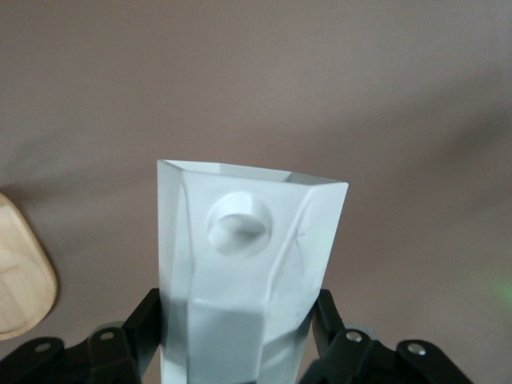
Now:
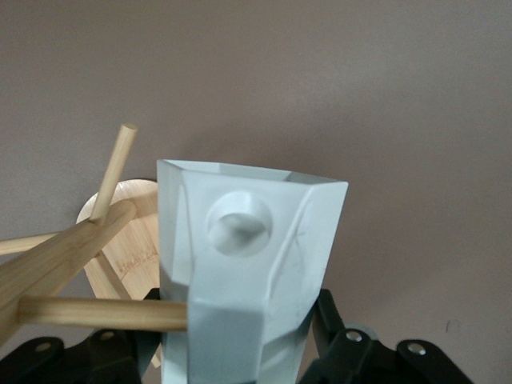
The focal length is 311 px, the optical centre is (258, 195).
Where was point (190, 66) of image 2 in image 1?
[11, 82]
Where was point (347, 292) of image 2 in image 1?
hidden
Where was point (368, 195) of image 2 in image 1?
hidden
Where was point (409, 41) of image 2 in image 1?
[234, 61]
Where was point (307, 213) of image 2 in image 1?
moved
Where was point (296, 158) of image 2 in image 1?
[124, 165]
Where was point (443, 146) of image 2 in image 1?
[272, 155]
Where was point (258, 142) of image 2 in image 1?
[85, 150]
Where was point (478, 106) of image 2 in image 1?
[305, 119]
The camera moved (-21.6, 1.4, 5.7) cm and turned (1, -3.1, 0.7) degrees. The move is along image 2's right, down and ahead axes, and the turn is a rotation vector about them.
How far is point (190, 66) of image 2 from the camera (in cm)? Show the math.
Match in image 1: (11, 82)
Lens distortion: small
With the camera's turn undone = (11, 82) rotated by (-1, 3.1, -0.7) degrees = (37, 95)
Parallax in x = 37 - 190 = -153 px
Pixels from centre = 37 - 258 = -221 px
Depth = (focal length * move right - pixels from centre * move ahead) / parallax = (311 * (-21.6) - (-221) * 5.7) / (-153) = (-6717.6 - (-1259.7)) / (-153) = -5457.9 / (-153) = 35.7 cm
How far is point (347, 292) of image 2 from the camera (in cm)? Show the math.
Match in image 1: hidden, so can't triangulate
Depth by eye ≈ 43.0 cm
